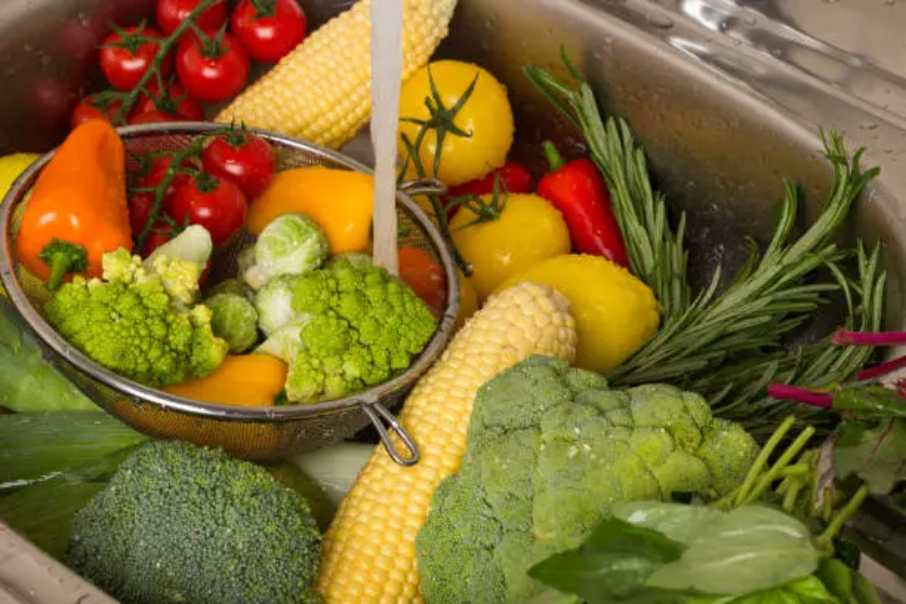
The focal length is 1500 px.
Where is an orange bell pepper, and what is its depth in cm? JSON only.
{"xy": [77, 206], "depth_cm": 60.9}
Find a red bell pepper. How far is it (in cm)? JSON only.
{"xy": [584, 206], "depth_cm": 73.3}
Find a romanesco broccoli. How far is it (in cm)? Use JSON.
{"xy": [136, 323], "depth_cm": 58.9}
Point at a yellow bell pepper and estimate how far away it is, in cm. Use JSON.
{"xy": [320, 205], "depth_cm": 67.3}
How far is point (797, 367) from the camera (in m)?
0.649
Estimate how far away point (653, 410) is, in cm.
55.4
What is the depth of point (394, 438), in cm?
61.8
